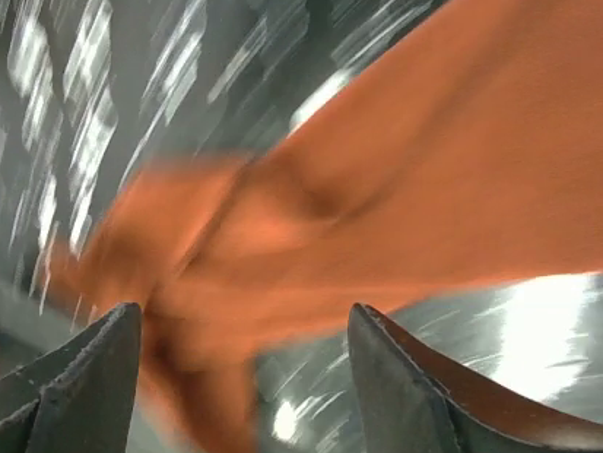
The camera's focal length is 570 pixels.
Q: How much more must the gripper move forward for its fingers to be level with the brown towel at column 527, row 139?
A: 10.5 cm
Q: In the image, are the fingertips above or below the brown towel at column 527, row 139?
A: Below
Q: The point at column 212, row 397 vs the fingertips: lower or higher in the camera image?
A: Lower
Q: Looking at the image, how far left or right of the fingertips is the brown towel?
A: Right: 11.9 cm
